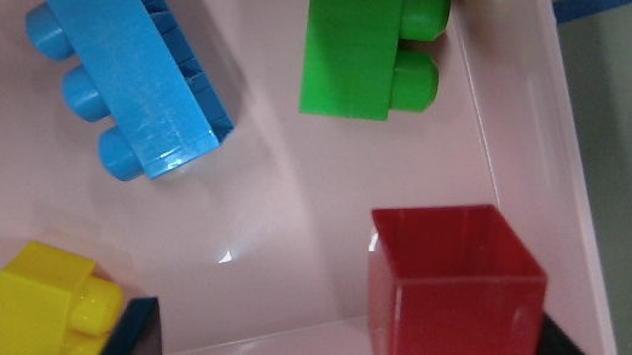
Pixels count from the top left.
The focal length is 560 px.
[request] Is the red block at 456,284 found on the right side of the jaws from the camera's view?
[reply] Yes.
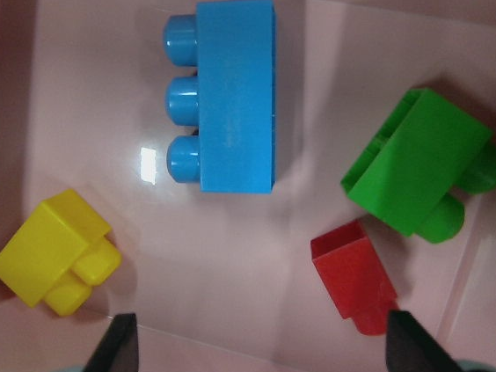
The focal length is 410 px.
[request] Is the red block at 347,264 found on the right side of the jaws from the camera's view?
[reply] Yes.
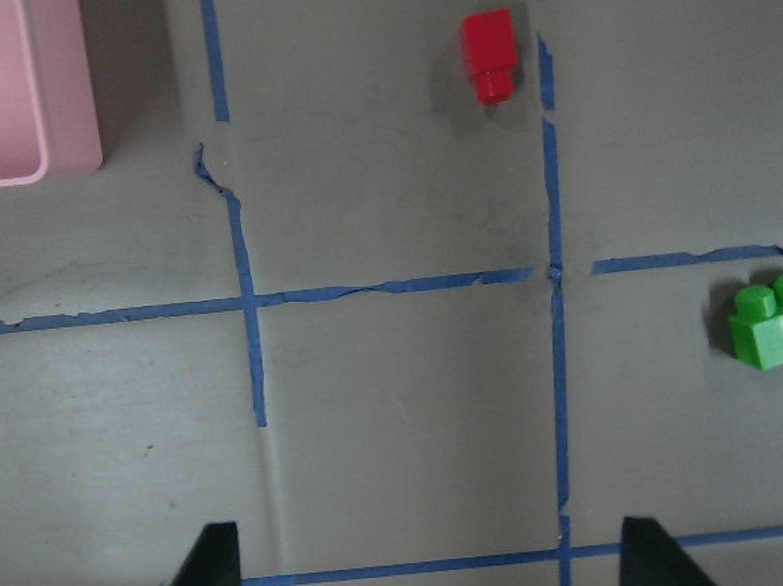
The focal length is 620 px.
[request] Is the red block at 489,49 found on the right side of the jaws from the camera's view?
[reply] Yes.
